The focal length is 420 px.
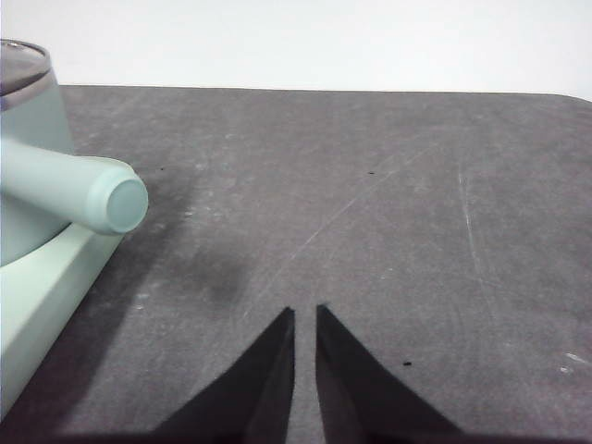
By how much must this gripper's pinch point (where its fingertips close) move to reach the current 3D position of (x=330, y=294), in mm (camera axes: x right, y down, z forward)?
(18, 23, 172)

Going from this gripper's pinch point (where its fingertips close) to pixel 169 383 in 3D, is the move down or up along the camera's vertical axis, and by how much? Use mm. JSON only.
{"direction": "down", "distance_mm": 61}

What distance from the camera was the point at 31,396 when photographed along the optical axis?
225 millimetres

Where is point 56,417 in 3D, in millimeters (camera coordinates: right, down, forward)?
(-127, 102, 216)

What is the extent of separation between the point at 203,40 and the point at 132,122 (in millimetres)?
194

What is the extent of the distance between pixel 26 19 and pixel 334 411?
0.783 metres

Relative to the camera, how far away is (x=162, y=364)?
0.801 ft

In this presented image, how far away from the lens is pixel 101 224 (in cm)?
18.1

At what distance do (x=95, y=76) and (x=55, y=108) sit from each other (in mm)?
510

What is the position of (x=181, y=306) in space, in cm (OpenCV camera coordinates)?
(-8.2, 5.8, 28.3)

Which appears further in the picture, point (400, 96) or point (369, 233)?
point (400, 96)

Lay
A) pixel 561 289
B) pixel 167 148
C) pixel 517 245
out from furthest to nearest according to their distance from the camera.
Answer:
pixel 167 148 > pixel 517 245 > pixel 561 289

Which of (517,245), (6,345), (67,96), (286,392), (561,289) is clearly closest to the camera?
(286,392)

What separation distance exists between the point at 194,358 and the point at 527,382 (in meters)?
0.193

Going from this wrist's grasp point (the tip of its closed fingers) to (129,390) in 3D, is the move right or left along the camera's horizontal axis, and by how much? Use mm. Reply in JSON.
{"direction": "left", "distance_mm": 97}

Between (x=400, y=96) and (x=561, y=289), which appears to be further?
(x=400, y=96)

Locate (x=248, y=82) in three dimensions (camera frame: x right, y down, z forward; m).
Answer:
(-0.090, -0.227, 0.687)

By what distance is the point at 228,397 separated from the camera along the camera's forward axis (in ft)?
0.249

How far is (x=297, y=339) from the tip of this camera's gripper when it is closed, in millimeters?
145

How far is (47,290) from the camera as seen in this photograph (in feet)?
0.718

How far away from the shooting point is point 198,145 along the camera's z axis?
1.639 ft

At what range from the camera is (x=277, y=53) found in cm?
66.0

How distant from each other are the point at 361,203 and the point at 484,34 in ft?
1.372

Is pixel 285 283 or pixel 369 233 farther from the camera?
pixel 369 233

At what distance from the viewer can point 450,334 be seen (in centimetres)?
26.7

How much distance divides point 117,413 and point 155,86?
589mm

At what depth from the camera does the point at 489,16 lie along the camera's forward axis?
2.033ft
